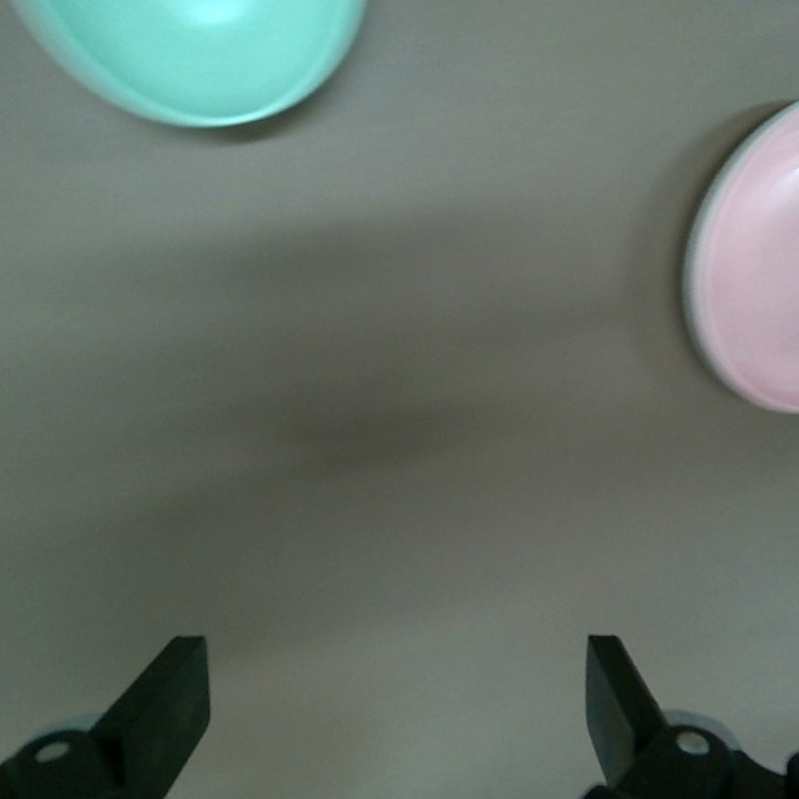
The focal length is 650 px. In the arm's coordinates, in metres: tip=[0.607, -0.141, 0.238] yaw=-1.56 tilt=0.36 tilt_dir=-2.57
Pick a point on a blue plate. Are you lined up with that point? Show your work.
Blue plate: pixel (180, 62)
Spot straight below the gripper: (339, 360)
Gap right in the image ≈ -0.063 m
Gap up in the image ≈ 0.157 m
Image right, in the arm's axes = (cos(yaw), sin(yaw)) = (cos(-1.56), sin(-1.56)) = (0.011, -1.000)
Image up, in the arm's axes = (-sin(yaw), cos(yaw)) = (1.000, 0.011)
Move = gap right × image right + gap up × image up = -0.063 × (0.011, -1.000) + 0.157 × (1.000, 0.011) = (0.156, 0.065) m
Goal = tip + move = (0.607, -0.141) + (0.156, 0.065) = (0.763, -0.076) m
Distance to move = √(0.156² + 0.065²) = 0.169 m
Lined up (within 0.02 m)? 0.169 ≥ 0.02, so no
